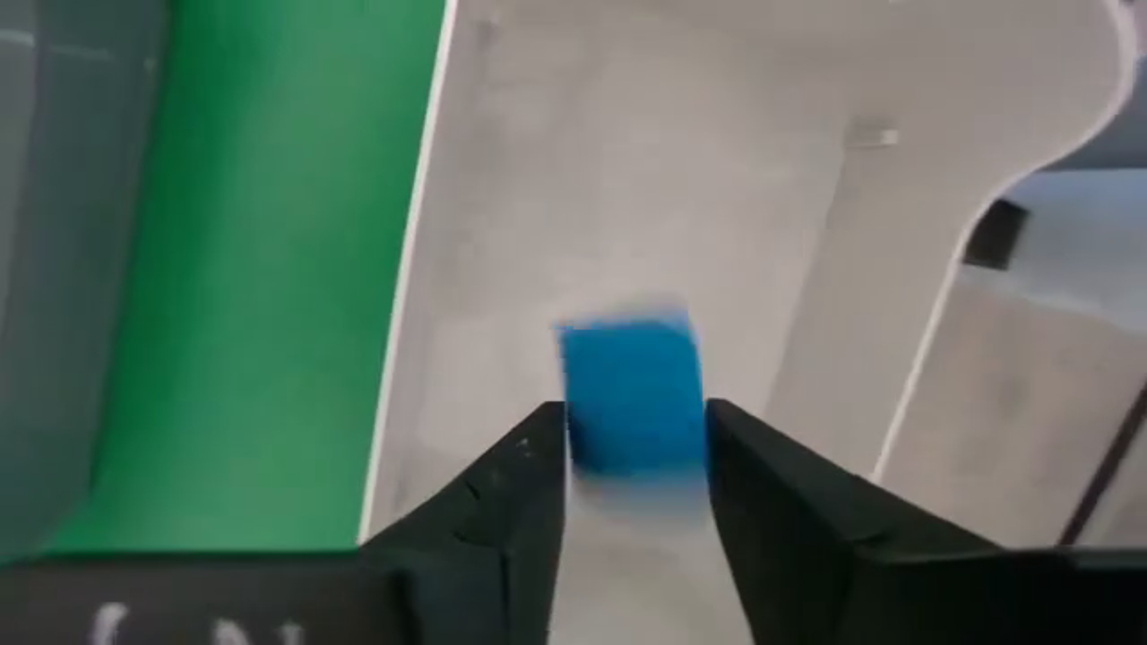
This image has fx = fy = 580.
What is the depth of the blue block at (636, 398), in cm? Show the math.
Physical span: about 2.2 cm
Endpoints: (567, 405), (701, 392)
Apparent span = sqrt((701 - 567)^2 + (405 - 392)^2) = 135 px
Distance = focal length * physical span / apparent span = 580 * 2.2 / 135 = 9.5 cm
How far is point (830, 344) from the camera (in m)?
0.18
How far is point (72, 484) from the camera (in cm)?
16.3
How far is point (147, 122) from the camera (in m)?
0.15
